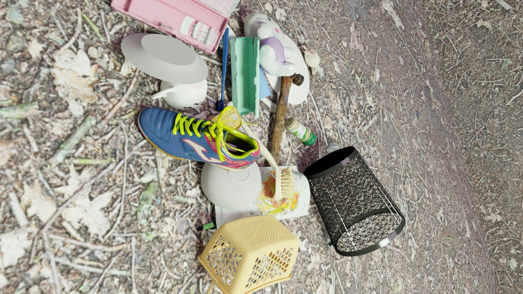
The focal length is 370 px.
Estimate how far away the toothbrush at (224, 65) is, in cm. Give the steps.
Edges: (225, 29), (220, 111)
Real size across the view ≈ 18.8 cm
Size in pixels = sqrt((225 - 220)^2 + (111 - 29)^2) = 82 px
Distance from the camera = focal length * real size / size in pixels = 370 * 18.8 / 82 = 84.8 cm
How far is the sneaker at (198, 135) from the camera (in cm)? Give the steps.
Edges: (137, 125), (259, 152)
Real size across the view ≈ 24.1 cm
Size in pixels = sqrt((259 - 137)^2 + (152 - 125)^2) = 125 px
Distance from the camera = focal length * real size / size in pixels = 370 * 24.1 / 125 = 71.3 cm
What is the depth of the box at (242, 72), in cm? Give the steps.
Edges: (244, 36), (244, 114)
Real size across the view ≈ 18.6 cm
Size in pixels = 114 - 36 = 78 px
Distance from the camera = focal length * real size / size in pixels = 370 * 18.6 / 78 = 88.2 cm
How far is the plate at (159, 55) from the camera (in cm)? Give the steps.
Edges: (120, 43), (208, 72)
Real size across the view ≈ 18.0 cm
Size in pixels = sqrt((208 - 120)^2 + (72 - 43)^2) = 93 px
Distance from the camera = focal length * real size / size in pixels = 370 * 18.0 / 93 = 71.6 cm
